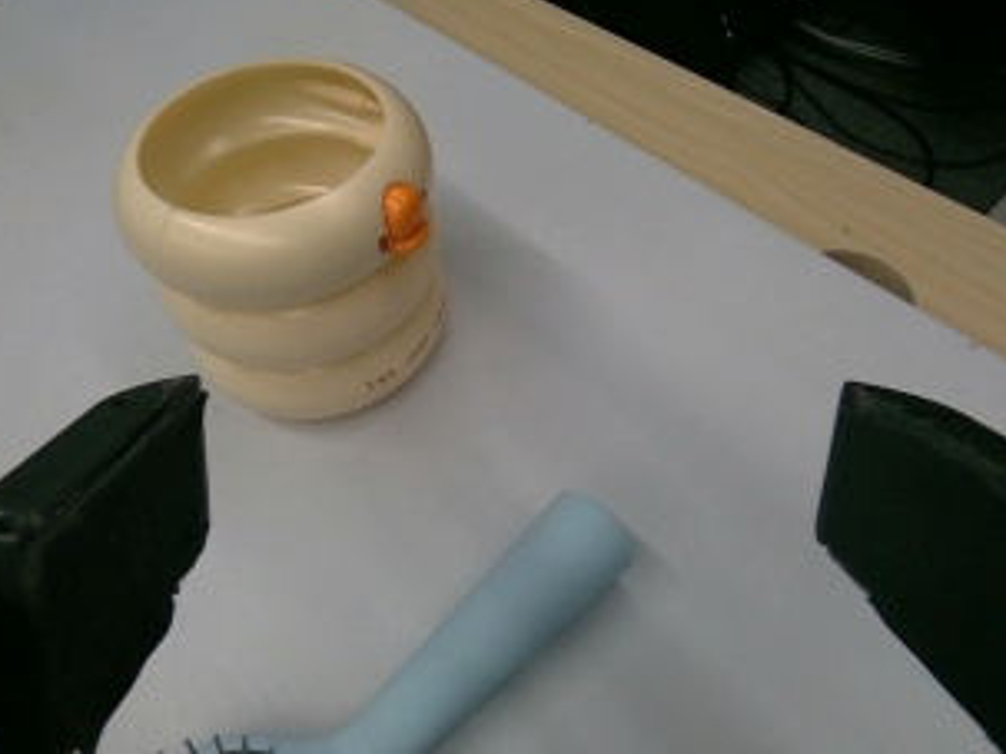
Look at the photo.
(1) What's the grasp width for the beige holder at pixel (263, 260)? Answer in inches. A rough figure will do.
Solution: Around 3 inches, I'd say.
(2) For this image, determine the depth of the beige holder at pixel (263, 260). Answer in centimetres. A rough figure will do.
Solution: 21 centimetres from the camera.
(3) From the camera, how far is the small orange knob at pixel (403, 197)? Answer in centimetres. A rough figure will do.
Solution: I'd estimate 21 centimetres.
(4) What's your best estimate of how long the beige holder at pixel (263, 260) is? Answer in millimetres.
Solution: I'd guess 125 millimetres.
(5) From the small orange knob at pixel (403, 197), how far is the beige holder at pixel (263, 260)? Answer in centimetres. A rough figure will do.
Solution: My estimate is 4 centimetres.
